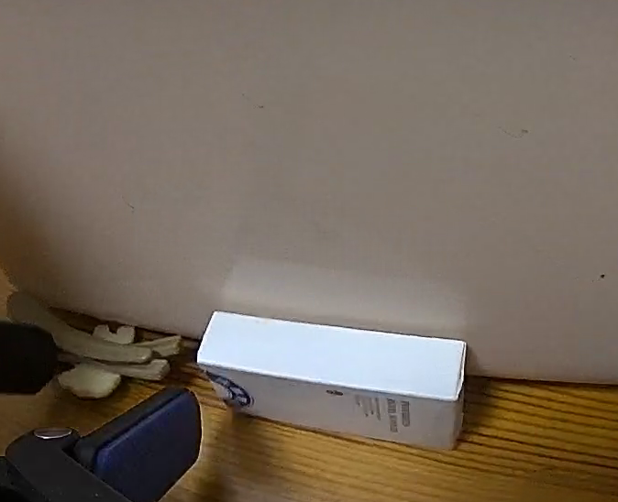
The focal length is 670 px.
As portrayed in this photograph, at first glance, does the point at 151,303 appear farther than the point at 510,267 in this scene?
Yes

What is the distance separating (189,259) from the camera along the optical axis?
0.155m

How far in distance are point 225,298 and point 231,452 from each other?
0.133 ft

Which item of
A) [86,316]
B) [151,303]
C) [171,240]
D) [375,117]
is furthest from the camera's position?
[86,316]

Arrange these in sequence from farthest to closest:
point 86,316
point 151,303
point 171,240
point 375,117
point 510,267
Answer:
1. point 86,316
2. point 151,303
3. point 171,240
4. point 510,267
5. point 375,117

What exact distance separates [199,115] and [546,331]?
8.6 centimetres

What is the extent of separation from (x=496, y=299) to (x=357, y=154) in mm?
46

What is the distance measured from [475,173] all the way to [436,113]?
0.014 metres

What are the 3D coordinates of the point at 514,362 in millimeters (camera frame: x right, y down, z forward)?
(48, 27, 156)

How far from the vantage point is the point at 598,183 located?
0.110 metres

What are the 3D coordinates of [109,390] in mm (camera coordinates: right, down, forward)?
(-57, 39, 185)

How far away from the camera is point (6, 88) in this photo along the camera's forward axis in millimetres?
129

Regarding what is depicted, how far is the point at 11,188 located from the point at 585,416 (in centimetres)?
15.5

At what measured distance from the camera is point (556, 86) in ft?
0.320

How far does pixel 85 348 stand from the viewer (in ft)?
0.626

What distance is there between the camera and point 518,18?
0.090 metres

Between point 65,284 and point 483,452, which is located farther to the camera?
point 65,284

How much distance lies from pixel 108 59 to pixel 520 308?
96 millimetres

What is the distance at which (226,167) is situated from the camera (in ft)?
0.422

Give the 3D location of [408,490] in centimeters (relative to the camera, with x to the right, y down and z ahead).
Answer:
(2.2, 5.8, 15.6)

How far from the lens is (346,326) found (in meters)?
0.158

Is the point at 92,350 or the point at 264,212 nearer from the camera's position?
the point at 264,212

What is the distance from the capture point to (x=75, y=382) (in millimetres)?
187
